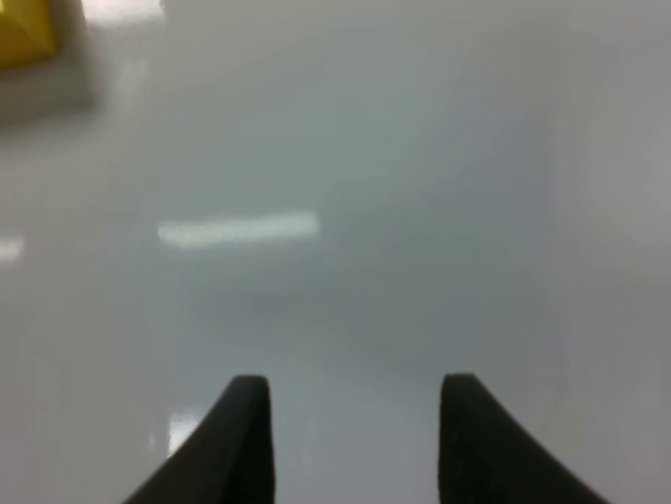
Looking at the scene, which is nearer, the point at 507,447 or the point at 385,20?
the point at 507,447

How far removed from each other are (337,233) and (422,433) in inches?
3.08

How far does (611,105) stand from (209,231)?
15.2 cm

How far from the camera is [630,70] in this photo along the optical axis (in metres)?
0.258

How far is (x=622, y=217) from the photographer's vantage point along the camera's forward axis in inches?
10.13

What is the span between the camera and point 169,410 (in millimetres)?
252

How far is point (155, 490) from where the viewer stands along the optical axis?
82 mm

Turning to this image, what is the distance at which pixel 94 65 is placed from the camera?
25.2 centimetres

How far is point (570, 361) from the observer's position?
0.256 meters

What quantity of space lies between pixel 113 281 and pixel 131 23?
93 mm

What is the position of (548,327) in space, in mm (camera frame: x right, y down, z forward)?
(77, 27, 256)

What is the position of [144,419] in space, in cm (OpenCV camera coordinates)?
(-6.8, 6.0, 25.2)

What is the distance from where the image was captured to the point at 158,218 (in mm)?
252

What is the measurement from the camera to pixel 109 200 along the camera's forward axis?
252 mm

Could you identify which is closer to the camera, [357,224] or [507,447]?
[507,447]

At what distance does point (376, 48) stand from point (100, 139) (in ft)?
0.343

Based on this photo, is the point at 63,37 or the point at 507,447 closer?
the point at 507,447

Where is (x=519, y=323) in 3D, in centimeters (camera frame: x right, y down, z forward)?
(6.6, 2.6, 25.6)

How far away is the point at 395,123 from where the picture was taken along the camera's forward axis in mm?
255

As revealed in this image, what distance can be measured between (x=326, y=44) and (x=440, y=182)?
6.5 cm

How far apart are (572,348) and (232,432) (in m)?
0.189
